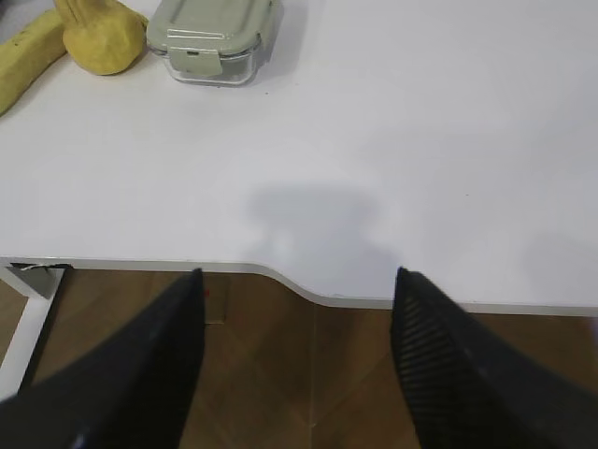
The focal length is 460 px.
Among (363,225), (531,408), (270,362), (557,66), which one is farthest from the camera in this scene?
(270,362)

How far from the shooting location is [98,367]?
77mm

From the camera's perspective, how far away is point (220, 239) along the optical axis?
35.1 centimetres

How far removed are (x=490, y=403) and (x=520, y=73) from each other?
17.17 inches

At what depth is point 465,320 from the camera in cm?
9.2

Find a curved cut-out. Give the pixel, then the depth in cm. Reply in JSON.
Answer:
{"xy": [318, 295], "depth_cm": 32.3}

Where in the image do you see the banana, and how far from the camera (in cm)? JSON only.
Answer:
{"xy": [24, 62], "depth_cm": 43.9}

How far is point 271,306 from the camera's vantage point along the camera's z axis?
1.164 metres

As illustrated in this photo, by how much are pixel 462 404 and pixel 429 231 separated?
27.7cm

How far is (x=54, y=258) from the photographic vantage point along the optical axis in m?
0.349

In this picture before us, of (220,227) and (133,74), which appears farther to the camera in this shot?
(133,74)

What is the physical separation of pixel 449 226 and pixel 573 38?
0.871 feet

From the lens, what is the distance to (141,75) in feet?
1.511

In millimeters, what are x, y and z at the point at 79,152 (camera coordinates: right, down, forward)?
(-195, -49, 407)

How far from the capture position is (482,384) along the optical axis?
7.1cm

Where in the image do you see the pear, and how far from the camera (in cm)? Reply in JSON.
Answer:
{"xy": [98, 37], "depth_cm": 42.1}

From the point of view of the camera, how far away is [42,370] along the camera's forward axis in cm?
107.5

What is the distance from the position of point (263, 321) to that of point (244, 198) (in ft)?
2.707

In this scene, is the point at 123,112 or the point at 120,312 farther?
the point at 120,312

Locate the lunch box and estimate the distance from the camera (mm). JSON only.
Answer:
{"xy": [214, 37], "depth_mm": 393}

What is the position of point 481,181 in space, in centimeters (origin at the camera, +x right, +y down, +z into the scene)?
(14.4, -2.0, 36.8)
